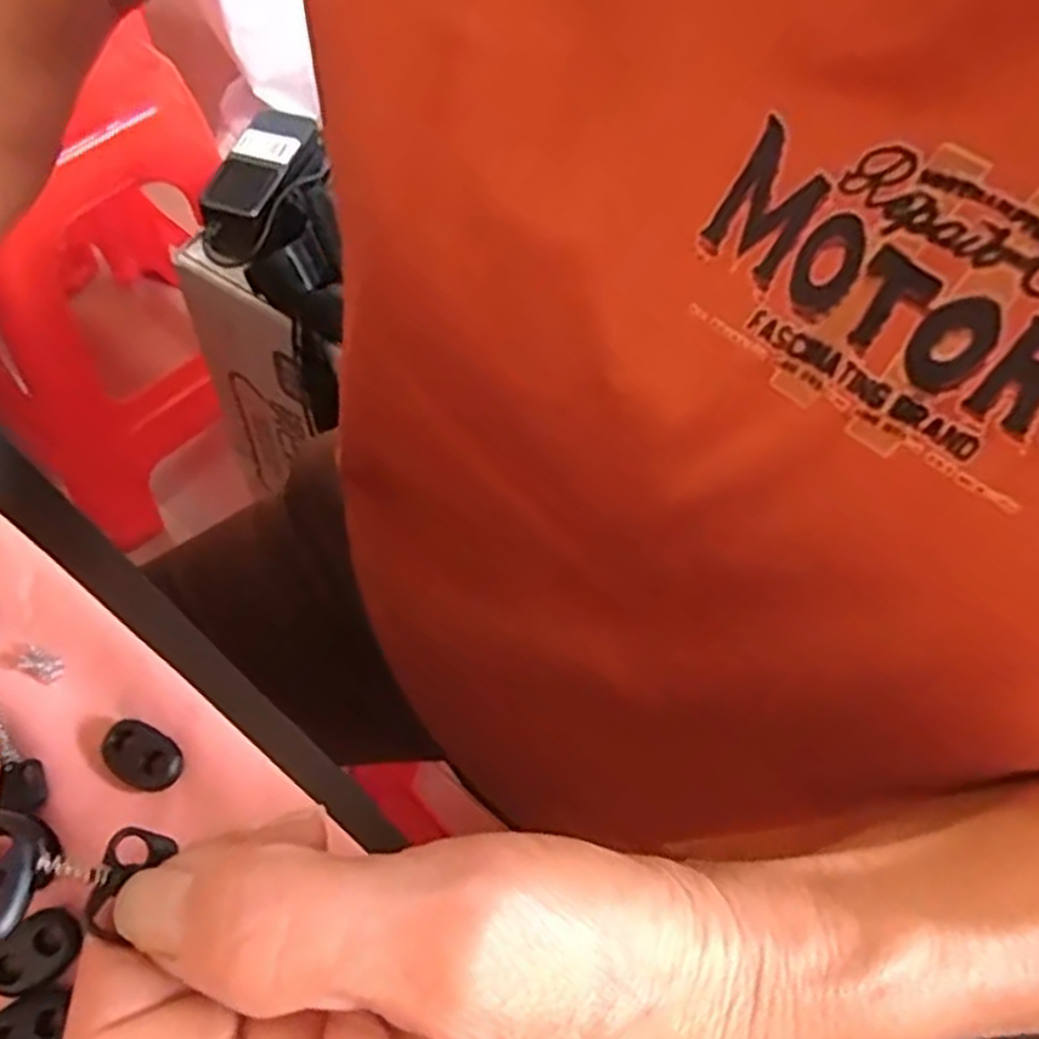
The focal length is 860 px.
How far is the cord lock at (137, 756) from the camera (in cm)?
21.6
